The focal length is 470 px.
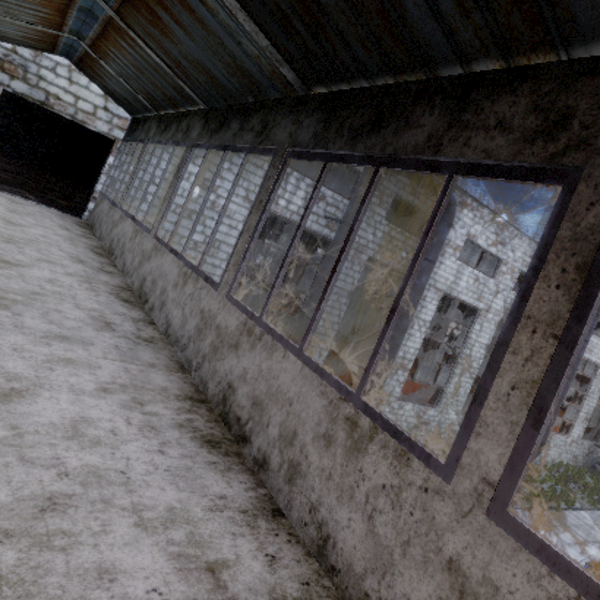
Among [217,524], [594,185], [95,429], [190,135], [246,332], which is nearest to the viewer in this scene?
[594,185]

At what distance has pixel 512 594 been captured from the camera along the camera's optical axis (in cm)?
170

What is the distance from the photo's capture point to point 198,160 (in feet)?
44.3

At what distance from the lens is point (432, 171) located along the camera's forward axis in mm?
2699

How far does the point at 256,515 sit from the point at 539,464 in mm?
28997

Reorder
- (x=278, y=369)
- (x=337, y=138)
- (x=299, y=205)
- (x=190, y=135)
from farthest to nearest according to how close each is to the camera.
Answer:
(x=299, y=205) → (x=190, y=135) → (x=337, y=138) → (x=278, y=369)

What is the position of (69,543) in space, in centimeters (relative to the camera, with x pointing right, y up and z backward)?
(-94, -101, -217)

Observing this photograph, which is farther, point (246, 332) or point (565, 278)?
point (246, 332)

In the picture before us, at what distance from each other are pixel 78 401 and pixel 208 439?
89 centimetres

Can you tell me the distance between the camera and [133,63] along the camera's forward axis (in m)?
7.82

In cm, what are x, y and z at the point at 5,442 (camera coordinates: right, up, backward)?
(-148, -72, -268)

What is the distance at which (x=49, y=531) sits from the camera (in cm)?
219

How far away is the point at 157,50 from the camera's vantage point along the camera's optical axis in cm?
644

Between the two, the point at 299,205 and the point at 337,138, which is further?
the point at 299,205

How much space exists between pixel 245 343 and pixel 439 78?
2.49 m

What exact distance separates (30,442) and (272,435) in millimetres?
1356

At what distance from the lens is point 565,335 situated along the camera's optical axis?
1.78 metres

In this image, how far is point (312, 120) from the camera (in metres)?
4.17

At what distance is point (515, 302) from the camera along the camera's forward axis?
201 cm

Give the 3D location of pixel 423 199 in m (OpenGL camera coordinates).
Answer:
(4.88, 3.93, -17.57)

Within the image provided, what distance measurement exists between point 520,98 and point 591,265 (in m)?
1.06

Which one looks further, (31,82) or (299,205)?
(299,205)

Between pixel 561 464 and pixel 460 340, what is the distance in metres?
12.9
